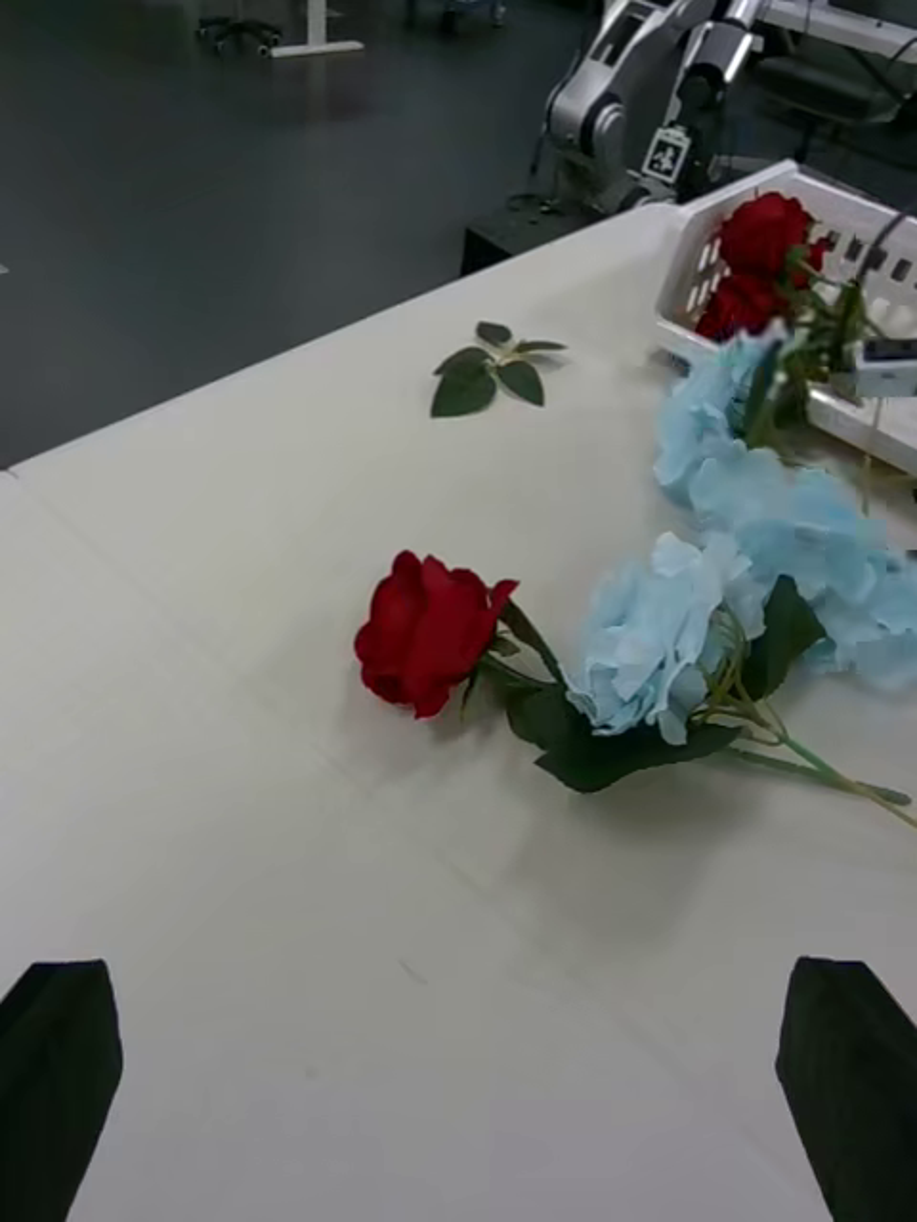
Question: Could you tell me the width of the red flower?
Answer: Around 64 millimeters across.

